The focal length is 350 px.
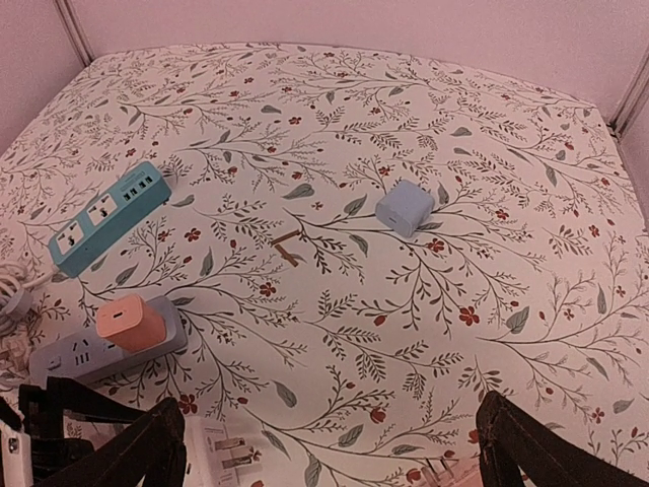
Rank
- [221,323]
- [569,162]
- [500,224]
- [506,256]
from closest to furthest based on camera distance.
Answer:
1. [221,323]
2. [506,256]
3. [500,224]
4. [569,162]

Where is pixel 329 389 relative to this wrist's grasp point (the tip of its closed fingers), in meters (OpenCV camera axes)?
(0.001, 0.063, 0.162)

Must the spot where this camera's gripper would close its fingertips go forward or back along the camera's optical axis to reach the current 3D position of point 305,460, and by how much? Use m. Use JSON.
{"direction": "forward", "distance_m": 0.131}

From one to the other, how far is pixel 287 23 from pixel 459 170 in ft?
1.362

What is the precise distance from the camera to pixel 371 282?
303 mm

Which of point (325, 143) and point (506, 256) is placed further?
point (325, 143)

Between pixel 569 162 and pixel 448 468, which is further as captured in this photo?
pixel 569 162

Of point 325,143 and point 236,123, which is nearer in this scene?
point 325,143

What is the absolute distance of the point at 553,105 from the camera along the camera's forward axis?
45.3 centimetres

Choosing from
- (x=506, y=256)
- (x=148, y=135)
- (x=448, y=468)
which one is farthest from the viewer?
(x=148, y=135)

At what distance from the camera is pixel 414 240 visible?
32.5 centimetres

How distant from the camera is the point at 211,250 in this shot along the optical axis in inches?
12.94

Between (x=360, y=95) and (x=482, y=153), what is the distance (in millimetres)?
187

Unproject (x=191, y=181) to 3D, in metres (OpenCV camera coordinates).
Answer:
(-0.159, -0.071, 0.382)

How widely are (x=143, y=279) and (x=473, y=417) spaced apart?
0.327 m

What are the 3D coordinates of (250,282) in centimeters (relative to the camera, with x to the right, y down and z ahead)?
(-6.8, 3.8, 30.8)

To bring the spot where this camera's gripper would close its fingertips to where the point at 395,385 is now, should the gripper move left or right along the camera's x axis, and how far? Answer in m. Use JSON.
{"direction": "right", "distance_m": 0.054}

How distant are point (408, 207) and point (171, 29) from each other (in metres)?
0.634

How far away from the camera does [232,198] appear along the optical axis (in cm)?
36.3

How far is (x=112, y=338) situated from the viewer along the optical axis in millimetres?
215

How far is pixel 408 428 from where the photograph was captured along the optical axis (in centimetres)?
23.4

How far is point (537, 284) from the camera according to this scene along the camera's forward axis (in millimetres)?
292

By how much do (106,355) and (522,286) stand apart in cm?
38.1

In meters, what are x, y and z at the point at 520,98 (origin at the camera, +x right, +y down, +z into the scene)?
(0.308, -0.225, 0.457)

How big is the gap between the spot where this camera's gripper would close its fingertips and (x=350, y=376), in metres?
0.176

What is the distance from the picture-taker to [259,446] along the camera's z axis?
0.755ft

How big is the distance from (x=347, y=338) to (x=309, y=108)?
0.311m
